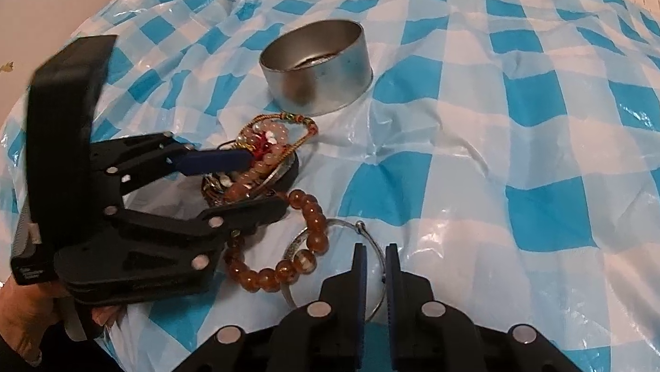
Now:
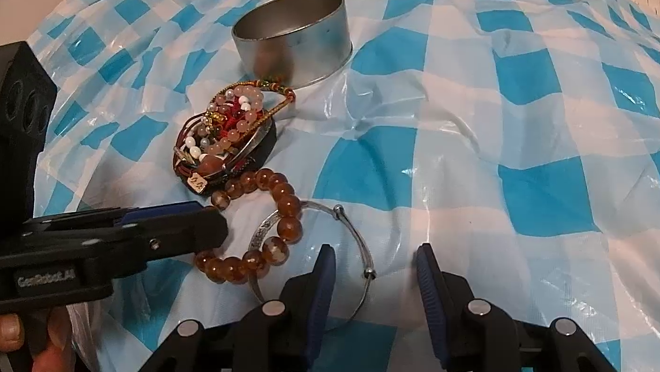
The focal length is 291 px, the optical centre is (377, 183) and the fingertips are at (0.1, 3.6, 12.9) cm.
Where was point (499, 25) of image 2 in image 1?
[510, 46]
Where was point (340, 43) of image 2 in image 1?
[361, 70]
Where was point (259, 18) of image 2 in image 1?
[284, 47]
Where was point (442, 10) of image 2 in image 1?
[456, 36]
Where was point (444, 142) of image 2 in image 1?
[456, 166]
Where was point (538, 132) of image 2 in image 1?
[543, 153]
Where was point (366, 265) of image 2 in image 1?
[383, 272]
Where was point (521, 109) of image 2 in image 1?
[528, 132]
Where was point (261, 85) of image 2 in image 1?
[286, 117]
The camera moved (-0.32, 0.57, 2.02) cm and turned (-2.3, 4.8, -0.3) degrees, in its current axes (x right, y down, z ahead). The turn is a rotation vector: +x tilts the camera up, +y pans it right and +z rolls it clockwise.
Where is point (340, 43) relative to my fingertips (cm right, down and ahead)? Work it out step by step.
Match in image 1: (361, 70)
Lens distortion: too large to triangulate
Depth by eye ≈ 21.0 cm
Right of the camera ≈ -2.9 cm
Down from the camera ≈ -11.0 cm
Offset = (right, down, depth) − fingertips = (-2.9, -11.0, 21.0) − (0.1, 3.6, 12.9) = (-3.0, -14.6, 8.1) cm
Is that point where the fingertips would close? no
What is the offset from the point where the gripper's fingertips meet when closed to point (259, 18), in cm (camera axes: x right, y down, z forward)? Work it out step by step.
Match in image 1: (284, 47)
Lens distortion: too large to triangulate
Depth by eye ≈ 22.7 cm
Right of the camera ≈ -11.2 cm
Down from the camera ≈ -15.6 cm
Offset = (right, down, depth) − fingertips = (-11.2, -15.6, 22.7) − (0.1, 3.6, 12.9) = (-11.3, -19.2, 9.8) cm
Is that point where the fingertips would close? no
